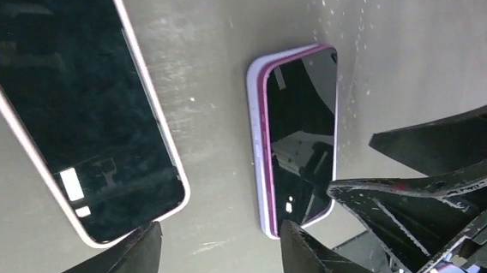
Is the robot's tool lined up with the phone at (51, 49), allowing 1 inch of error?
No.
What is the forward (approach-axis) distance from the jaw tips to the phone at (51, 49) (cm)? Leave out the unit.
7.4
